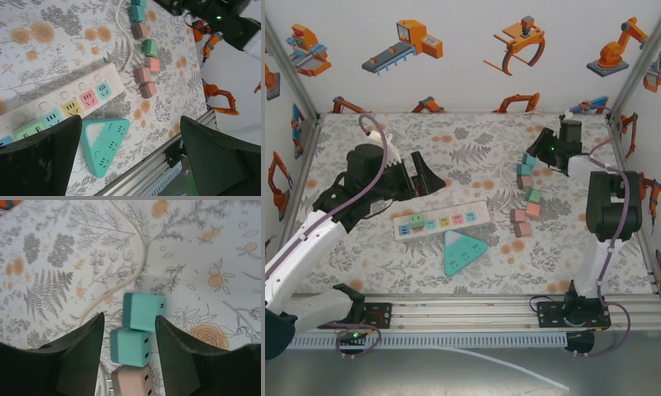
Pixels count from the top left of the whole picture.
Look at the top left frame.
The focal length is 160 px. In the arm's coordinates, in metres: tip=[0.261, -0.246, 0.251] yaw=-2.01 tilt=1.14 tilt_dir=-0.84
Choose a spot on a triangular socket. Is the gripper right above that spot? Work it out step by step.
Triangular socket: at (104, 143)
Spot straight below the gripper: (58, 118)
Error right in the picture ≈ 0.092 m
Error up in the picture ≈ -0.054 m
Picture right, in the arm's axes = (cos(yaw), sin(yaw)) = (cos(-2.01), sin(-2.01)) = (-0.425, -0.905)
Picture up, in the arm's axes = (-sin(yaw), cos(yaw)) = (0.905, -0.425)
Move = error right · picture right + error up · picture up = 0.092 · (-0.425, -0.905) + (-0.054) · (0.905, -0.425) = (-0.088, -0.060) m
Goal = tip + move = (0.261, -0.246) + (-0.088, -0.060) = (0.173, -0.306) m
Distance to move = √((-0.088)² + (-0.060)²) = 0.107 m
Lined up (within 0.02 m)? 0.107 ≥ 0.02, so no
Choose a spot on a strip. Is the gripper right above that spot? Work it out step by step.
Strip: at (107, 72)
Spot straight below the gripper: (58, 118)
Error right in the picture ≈ 0.096 m
Error up in the picture ≈ 0.109 m
Picture right, in the arm's axes = (cos(yaw), sin(yaw)) = (cos(-2.01), sin(-2.01)) = (-0.425, -0.905)
Picture up, in the arm's axes = (-sin(yaw), cos(yaw)) = (0.905, -0.425)
Move = error right · picture right + error up · picture up = 0.096 · (-0.425, -0.905) + 0.109 · (0.905, -0.425) = (0.058, -0.133) m
Goal = tip + move = (0.261, -0.246) + (0.058, -0.133) = (0.319, -0.379) m
Distance to move = √(0.058² + (-0.133)²) = 0.145 m
Lined up (within 0.02 m)? 0.145 ≥ 0.02, so no
